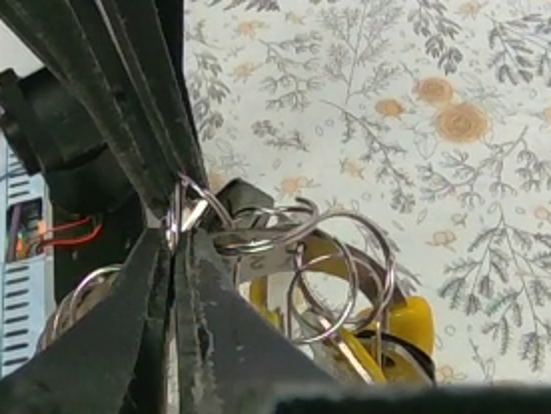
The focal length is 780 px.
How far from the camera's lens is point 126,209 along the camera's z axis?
581 mm

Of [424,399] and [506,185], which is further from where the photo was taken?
[506,185]

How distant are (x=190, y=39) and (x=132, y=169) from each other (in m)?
0.576

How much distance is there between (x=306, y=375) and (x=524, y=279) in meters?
0.463

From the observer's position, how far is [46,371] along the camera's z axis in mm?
81

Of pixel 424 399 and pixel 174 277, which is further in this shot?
pixel 174 277

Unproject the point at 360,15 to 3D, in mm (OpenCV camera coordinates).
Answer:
(74, -171, 697)

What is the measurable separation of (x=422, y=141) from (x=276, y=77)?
138mm

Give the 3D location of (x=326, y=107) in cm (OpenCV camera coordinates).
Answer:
(3.9, -8.1, 63.3)

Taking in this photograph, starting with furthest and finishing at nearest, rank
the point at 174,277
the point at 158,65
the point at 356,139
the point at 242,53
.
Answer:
the point at 242,53
the point at 356,139
the point at 158,65
the point at 174,277

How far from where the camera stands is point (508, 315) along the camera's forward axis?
1.656 ft

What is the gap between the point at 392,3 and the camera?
27.60 inches

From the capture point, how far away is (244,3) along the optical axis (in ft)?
2.392

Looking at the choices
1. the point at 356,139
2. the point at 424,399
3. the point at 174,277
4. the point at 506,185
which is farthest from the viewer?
the point at 356,139

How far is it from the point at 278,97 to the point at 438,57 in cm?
13.4

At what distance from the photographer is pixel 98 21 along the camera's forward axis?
0.455ft

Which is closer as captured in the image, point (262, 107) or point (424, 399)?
point (424, 399)

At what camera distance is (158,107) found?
148 millimetres

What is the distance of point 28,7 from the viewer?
5.22 inches

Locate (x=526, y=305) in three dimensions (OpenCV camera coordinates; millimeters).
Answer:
(152, 59, 509)

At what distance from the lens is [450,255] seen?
53.6cm

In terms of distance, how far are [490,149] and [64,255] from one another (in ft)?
1.047
